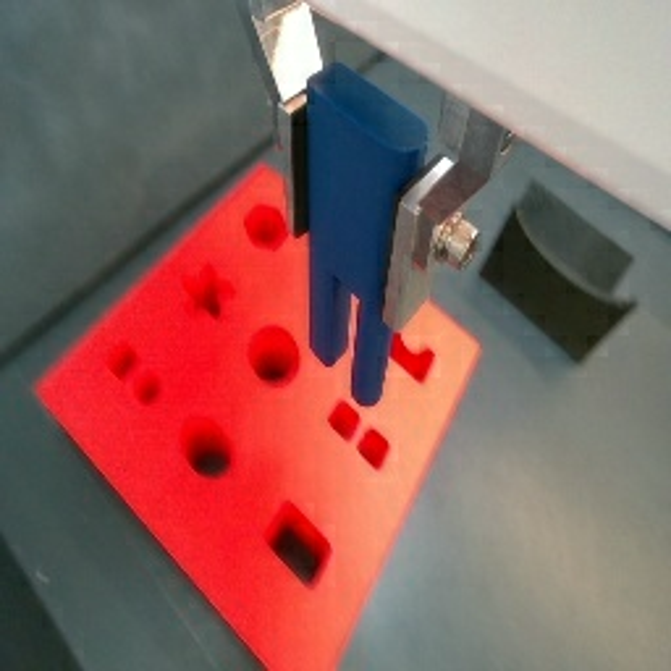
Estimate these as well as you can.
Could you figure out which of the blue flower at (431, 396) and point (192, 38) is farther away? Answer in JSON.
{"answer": null}
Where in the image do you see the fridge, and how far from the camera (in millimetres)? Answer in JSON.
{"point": null, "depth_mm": null}
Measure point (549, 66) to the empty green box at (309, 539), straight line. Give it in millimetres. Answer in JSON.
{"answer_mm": null}
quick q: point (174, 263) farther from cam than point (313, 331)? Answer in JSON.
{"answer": true}
